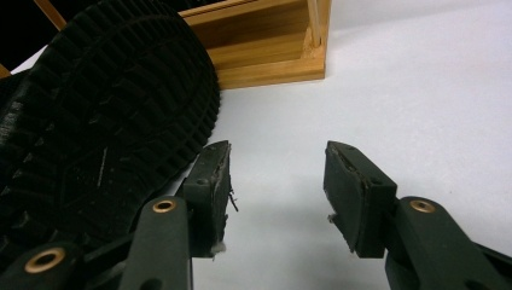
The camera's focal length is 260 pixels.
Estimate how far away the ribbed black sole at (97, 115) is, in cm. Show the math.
Real size ≈ 8.9 cm
Edge pixels: (34, 65), (174, 176)
Size in the image = √((174 - 34)² + (176 - 65)²) = 179 px
Depth = focal length · real size / size in the image = 260 · 8.9 / 179 = 12.9 cm
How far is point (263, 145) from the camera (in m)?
0.182
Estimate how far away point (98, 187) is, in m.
0.129
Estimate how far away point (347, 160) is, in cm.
8.7
